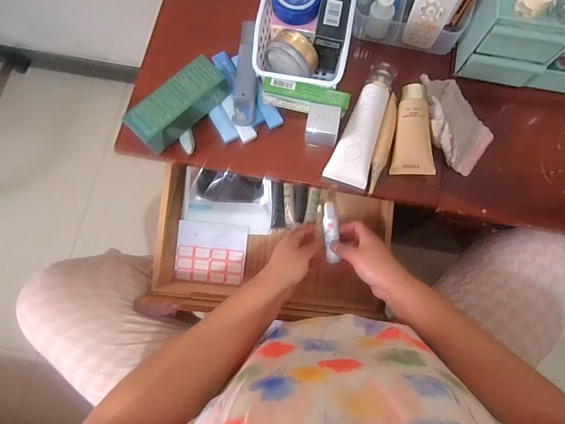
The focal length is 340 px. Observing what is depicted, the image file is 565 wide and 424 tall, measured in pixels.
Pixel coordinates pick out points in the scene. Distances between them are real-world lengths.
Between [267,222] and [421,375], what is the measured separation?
35.3 cm

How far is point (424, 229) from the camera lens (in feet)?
2.599

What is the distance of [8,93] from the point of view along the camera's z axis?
1.058 meters

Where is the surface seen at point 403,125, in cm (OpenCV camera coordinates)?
(16.7, -12.1, 46.1)

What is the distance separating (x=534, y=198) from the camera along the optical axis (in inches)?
19.18

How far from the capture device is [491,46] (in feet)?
1.426

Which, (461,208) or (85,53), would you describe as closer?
(461,208)

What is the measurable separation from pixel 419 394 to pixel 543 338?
291 millimetres

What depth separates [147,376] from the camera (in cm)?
37.3

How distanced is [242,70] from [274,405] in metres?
0.394

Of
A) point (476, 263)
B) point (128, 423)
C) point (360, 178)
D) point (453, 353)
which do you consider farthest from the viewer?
point (476, 263)

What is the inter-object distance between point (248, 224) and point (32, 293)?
0.322 m

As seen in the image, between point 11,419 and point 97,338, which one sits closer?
point 97,338

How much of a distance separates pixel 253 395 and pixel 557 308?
42.4 centimetres

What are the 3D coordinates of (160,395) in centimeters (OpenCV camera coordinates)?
(-12.2, 18.3, 35.6)

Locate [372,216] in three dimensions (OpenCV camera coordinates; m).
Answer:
(0.154, 0.006, 0.578)

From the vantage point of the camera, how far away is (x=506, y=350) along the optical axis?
0.376 m

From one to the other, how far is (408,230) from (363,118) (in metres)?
0.447

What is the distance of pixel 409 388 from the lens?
0.284 metres

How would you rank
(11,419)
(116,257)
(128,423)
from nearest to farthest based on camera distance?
(128,423), (116,257), (11,419)

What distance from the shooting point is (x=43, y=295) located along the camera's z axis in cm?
50.5

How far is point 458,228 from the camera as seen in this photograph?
71.6cm
